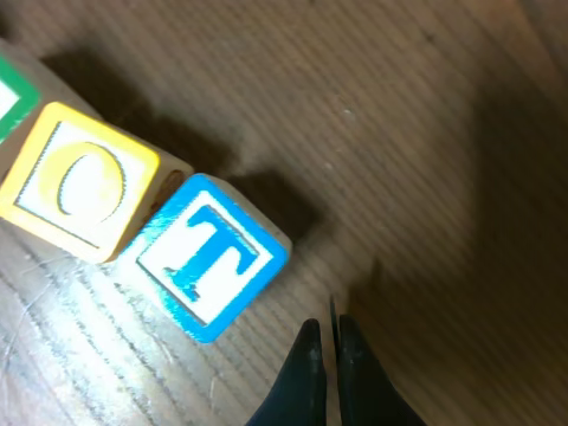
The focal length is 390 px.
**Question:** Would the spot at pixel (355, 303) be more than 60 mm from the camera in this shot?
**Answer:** Yes.

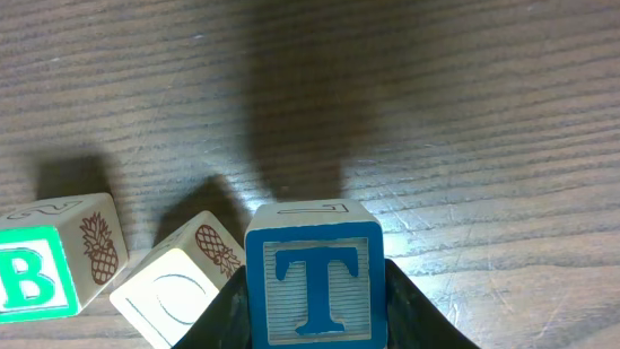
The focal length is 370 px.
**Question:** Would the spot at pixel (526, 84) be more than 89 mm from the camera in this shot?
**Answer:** Yes.

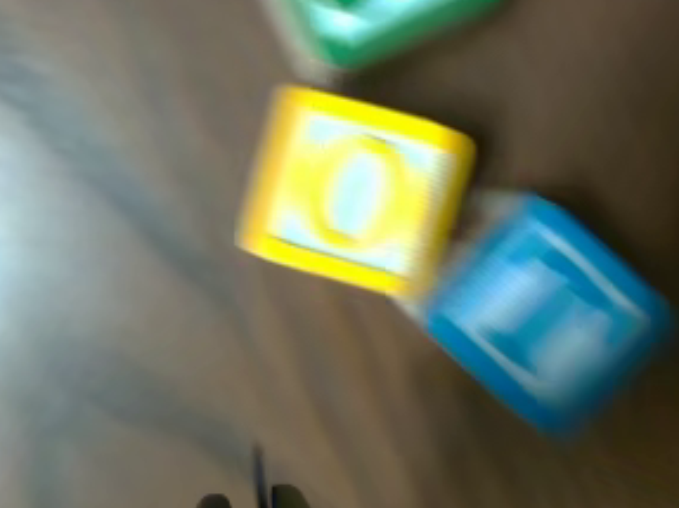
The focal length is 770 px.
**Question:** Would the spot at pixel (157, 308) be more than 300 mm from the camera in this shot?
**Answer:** No.

